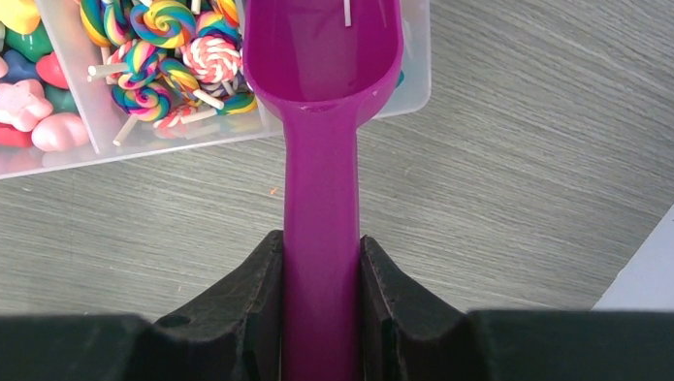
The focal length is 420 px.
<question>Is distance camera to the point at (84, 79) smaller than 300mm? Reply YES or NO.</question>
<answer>YES.</answer>
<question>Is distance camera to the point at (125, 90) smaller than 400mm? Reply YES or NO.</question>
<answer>YES.</answer>
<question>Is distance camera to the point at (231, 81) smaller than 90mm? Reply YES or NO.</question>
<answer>NO.</answer>
